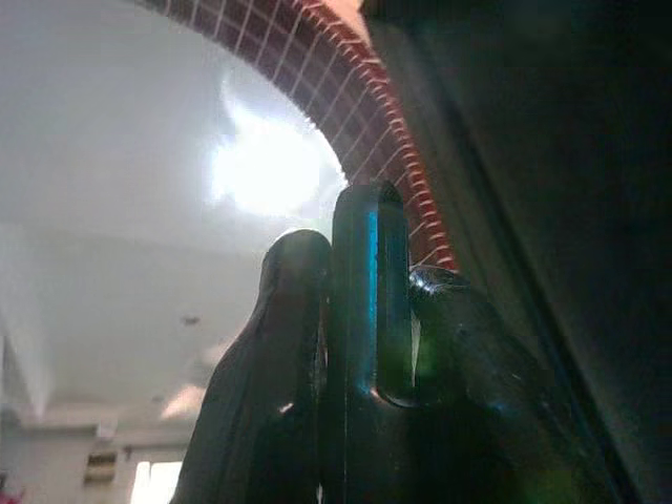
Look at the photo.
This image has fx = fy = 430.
**Question:** What is the true 3D distance from the surface at <407, 435> to the surface at <395, 446>?
**Answer:** 0.003 metres

**Question:** what depth is the surface at <407, 435> at
**Answer:** 0.064 metres

**Question:** What's the camera's distance to the surface at <399, 460>?
**Answer:** 0.062 metres

